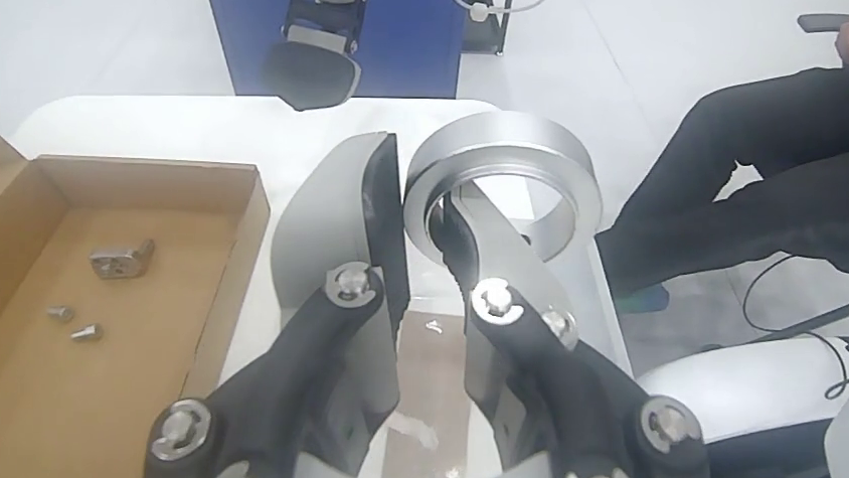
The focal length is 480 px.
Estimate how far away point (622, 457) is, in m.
0.067
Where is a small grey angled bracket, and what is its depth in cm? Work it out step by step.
Location: (120, 259)
Edges: (94, 269), (151, 256)
Apparent span = √((151 - 94)² + (269 - 256)²) = 58 px
True span ≈ 4.9 cm
Depth = focal length × true span / apparent span = 480 × 4.9 / 58 = 40.6 cm
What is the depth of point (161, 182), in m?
0.456
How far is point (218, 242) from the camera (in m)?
0.461
